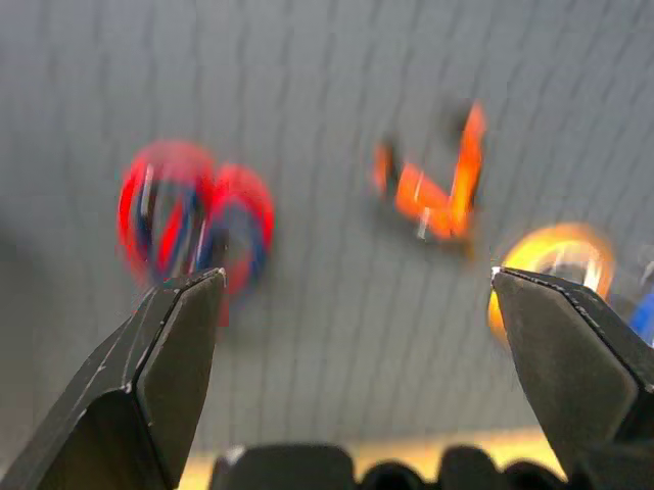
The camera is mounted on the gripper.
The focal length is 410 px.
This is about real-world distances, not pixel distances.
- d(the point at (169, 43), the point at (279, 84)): 81 mm
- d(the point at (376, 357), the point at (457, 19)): 325 mm
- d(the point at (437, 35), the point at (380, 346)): 296 mm
